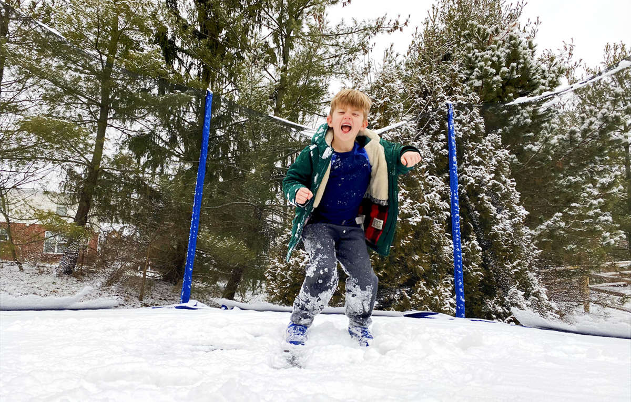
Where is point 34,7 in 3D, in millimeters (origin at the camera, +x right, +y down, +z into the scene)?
(-4035, -2778, 5648)

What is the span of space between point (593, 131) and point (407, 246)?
6.09 ft

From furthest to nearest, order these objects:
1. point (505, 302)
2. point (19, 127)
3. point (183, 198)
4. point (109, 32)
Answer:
point (109, 32)
point (505, 302)
point (183, 198)
point (19, 127)

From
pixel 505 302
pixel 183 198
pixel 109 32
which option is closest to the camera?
pixel 183 198

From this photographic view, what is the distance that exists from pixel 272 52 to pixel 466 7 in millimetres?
4462

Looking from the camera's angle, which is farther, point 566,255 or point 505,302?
point 505,302

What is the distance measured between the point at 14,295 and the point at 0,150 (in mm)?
922

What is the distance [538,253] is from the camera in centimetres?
346

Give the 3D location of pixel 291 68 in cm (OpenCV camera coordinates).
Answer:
(-39, -218, 647)

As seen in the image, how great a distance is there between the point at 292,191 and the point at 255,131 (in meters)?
2.06

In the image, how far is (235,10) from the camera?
277 inches

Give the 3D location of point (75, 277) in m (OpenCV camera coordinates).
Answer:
(-1.64, 0.52, 2.68)

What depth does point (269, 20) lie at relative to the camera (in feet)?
23.4

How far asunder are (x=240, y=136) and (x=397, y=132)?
5.30 ft

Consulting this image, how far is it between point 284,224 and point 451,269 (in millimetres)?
1904

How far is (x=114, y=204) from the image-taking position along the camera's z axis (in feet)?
9.34

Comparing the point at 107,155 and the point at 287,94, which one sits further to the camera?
the point at 287,94

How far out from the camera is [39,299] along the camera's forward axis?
2.50 meters

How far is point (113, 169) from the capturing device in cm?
286

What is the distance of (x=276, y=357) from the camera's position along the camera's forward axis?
51.0 inches

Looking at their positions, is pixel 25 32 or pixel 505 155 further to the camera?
pixel 505 155

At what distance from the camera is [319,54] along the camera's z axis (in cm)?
659

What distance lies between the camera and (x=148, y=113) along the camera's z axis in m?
3.10
